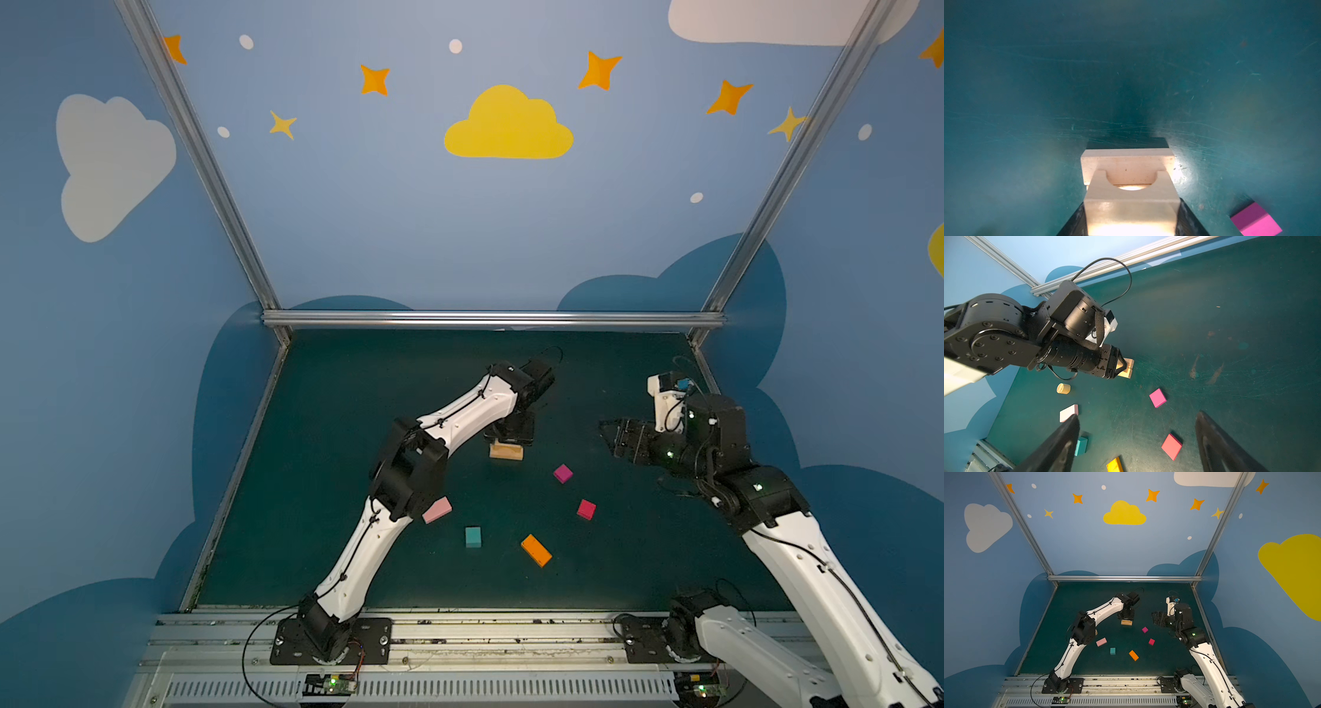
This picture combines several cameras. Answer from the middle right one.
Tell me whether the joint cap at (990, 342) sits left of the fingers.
Yes
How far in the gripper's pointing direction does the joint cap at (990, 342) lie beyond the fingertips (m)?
Along the tool axis, the joint cap at (990, 342) sits beyond the tool tip by 0.067 m.
